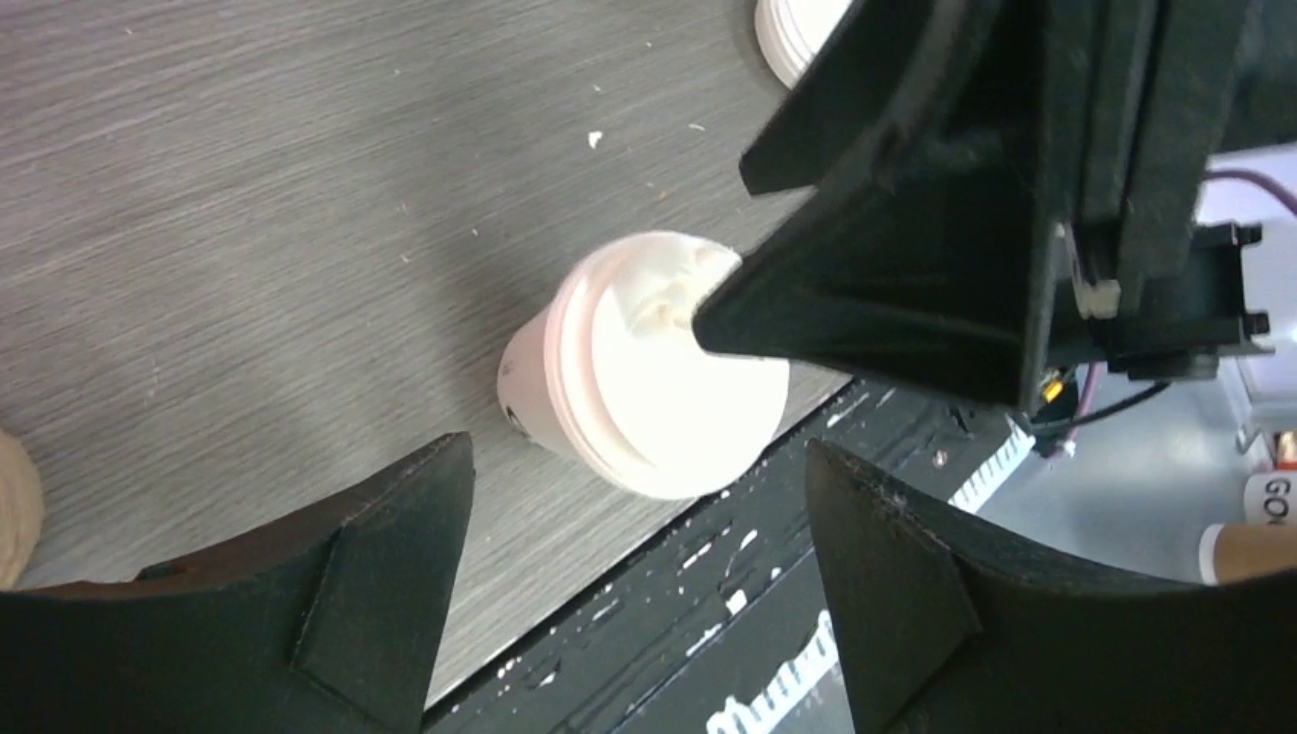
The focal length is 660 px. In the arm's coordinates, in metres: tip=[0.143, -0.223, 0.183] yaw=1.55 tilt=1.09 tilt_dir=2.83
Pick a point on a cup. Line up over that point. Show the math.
Cup: at (643, 367)
Going straight down, the gripper lands at: (463, 457)
Error right in the image ~ 0.024 m
Error up in the image ~ 0.027 m
Image right, in the arm's axes = (cos(yaw), sin(yaw)) = (cos(1.55), sin(1.55)) = (0.021, 1.000)
Image up, in the arm's axes = (-sin(yaw), cos(yaw)) = (-1.000, 0.021)
Move = error right * image right + error up * image up = 0.024 * (0.021, 1.000) + 0.027 * (-1.000, 0.021) = (-0.026, 0.025) m
New position = tip + move = (0.143, -0.223) + (-0.026, 0.025) = (0.117, -0.198) m
Length of the move = sqrt((-0.026)**2 + 0.025**2) = 0.036 m
Lined up before the move (within 0.02 m)? 0.036 >= 0.02, so no
